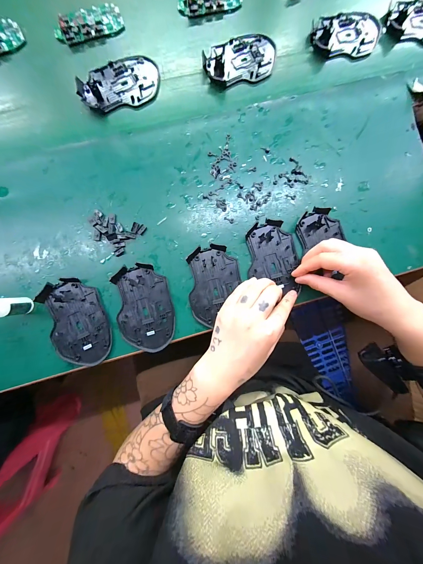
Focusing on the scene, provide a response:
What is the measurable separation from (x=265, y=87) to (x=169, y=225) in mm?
261

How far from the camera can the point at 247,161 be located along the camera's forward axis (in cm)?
31.0

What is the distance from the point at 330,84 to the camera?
0.333 meters

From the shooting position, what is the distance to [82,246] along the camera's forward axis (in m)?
0.292

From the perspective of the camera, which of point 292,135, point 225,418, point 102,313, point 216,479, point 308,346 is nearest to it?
point 216,479

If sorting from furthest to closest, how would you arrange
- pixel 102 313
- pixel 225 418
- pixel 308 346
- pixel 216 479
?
pixel 308 346, pixel 102 313, pixel 225 418, pixel 216 479

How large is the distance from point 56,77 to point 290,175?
1.205ft

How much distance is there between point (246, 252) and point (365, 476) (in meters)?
0.256

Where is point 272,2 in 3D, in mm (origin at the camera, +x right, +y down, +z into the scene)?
(96, -445, 340)

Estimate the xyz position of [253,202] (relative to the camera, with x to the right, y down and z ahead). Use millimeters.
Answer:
(60, -115, 309)

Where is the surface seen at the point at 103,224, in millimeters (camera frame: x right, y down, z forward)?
(-147, -78, 290)

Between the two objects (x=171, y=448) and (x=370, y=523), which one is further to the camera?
(x=171, y=448)

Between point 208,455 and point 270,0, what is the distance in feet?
2.156

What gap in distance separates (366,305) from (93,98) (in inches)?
17.80

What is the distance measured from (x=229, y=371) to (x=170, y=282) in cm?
13.7

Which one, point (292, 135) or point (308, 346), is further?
point (308, 346)

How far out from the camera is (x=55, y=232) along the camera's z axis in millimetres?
292

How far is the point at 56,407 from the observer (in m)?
0.854

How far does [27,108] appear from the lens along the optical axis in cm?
30.4

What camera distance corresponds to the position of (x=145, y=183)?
0.994 ft

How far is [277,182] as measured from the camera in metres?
0.312

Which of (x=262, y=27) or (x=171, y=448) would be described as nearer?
(x=171, y=448)

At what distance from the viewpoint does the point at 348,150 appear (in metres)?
0.322
